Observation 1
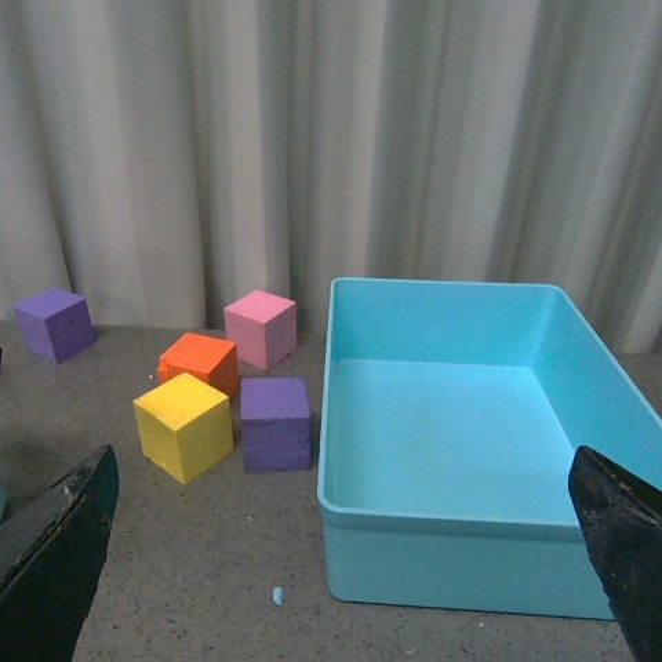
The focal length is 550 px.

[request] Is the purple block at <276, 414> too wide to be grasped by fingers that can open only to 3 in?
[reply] No
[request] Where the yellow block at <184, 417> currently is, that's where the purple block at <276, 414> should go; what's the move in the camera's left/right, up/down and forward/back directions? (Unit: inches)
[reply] Left by 3.0 in; down by 0.1 in; back by 0.2 in
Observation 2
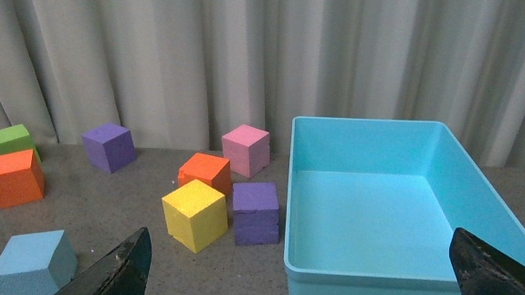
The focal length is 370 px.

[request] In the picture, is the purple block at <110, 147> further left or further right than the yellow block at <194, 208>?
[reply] Left
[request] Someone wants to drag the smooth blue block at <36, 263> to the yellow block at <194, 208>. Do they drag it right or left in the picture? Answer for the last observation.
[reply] Right
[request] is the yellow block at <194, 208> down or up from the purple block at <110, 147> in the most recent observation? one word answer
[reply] Down
